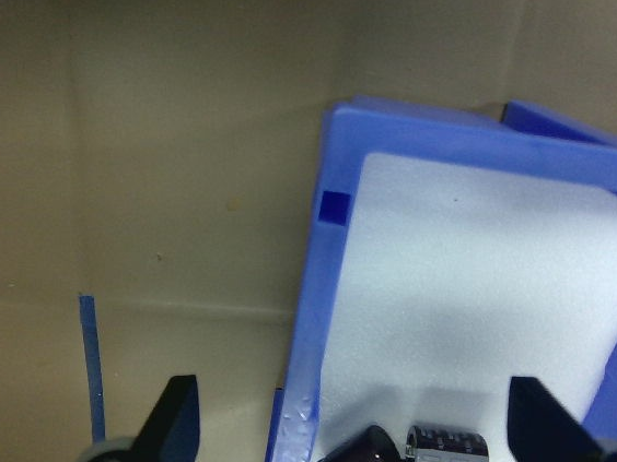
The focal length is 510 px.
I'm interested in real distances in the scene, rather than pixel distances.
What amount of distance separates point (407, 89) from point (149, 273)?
0.610 ft

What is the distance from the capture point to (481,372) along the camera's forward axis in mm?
317

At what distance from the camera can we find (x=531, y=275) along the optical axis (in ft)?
0.959

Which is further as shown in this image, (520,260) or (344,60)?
(520,260)

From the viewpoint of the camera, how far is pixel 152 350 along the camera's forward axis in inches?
13.01

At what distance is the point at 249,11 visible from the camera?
25.5 centimetres

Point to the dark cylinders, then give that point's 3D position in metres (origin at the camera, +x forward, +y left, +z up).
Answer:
(418,459), at (0.299, -0.064, -0.134)

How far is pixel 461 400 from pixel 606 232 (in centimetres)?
13.3

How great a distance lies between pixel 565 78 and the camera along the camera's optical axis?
26.0 cm

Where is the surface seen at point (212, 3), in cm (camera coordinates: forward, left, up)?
(25.4, 4.8, 11.5)

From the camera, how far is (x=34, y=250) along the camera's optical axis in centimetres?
30.8

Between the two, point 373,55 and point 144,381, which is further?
point 144,381

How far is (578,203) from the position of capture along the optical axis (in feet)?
0.915

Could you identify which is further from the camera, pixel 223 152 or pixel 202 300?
pixel 202 300

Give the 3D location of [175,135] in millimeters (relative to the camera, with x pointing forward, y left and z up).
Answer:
(279, 74, 53)

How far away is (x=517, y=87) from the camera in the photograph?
0.263 meters

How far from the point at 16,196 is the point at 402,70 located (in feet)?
0.758

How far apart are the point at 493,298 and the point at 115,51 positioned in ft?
0.827
